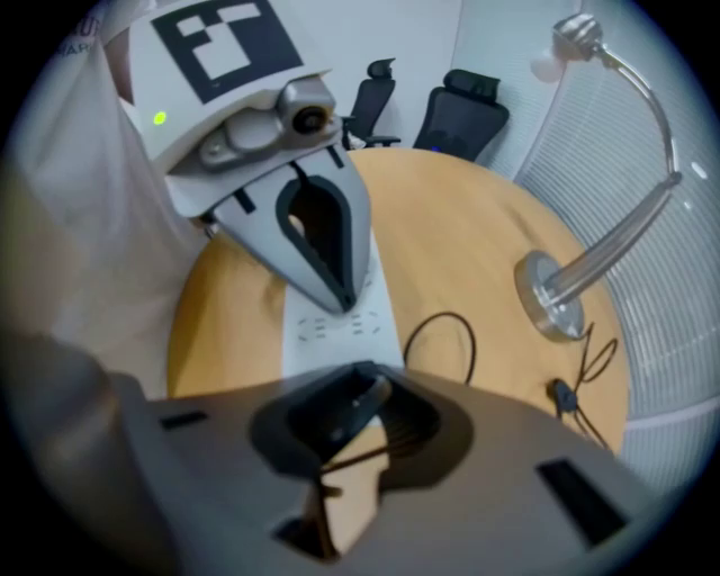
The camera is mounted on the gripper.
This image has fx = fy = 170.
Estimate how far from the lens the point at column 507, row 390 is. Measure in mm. about 130mm
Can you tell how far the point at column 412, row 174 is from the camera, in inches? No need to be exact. about 13in
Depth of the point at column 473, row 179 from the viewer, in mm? about 380mm
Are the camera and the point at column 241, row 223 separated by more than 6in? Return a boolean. false
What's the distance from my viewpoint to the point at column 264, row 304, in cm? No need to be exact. about 16cm
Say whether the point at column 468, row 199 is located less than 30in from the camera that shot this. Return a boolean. true
